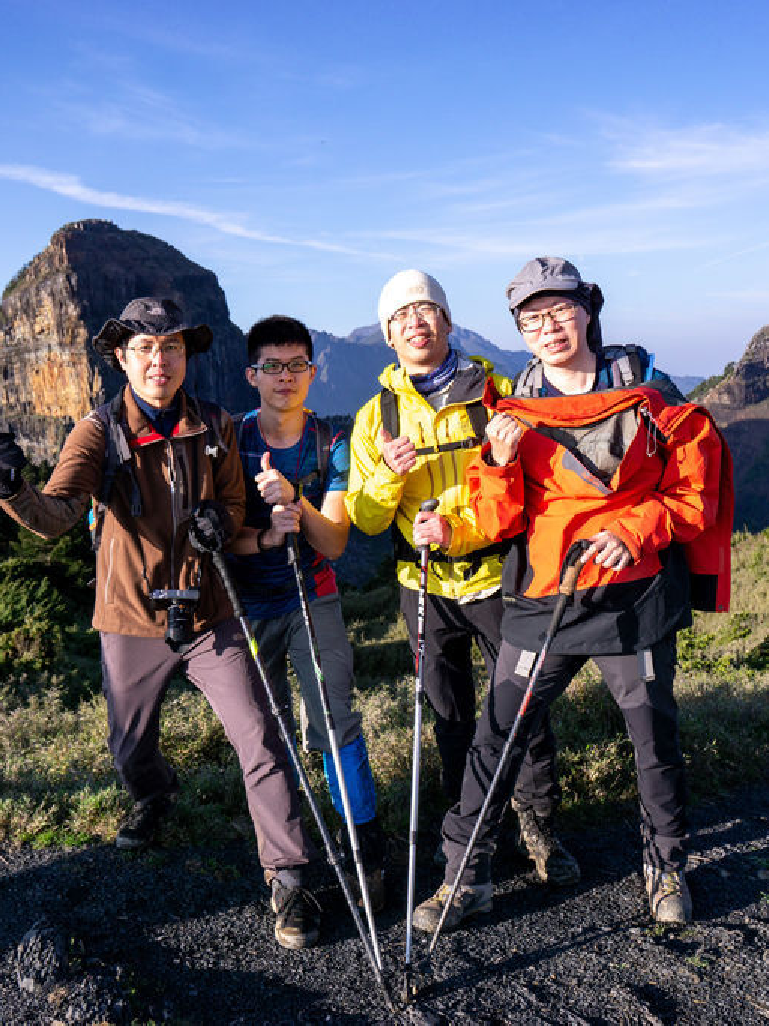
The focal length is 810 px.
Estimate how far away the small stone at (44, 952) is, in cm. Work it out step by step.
Opposite edges: (41, 919), (41, 993)
True span ≈ 30.2 cm
Span in pixels = 993 - 919 = 74 px
Depth = focal length · true span / span in pixels = 810 · 30.2 / 74 = 330.6 cm
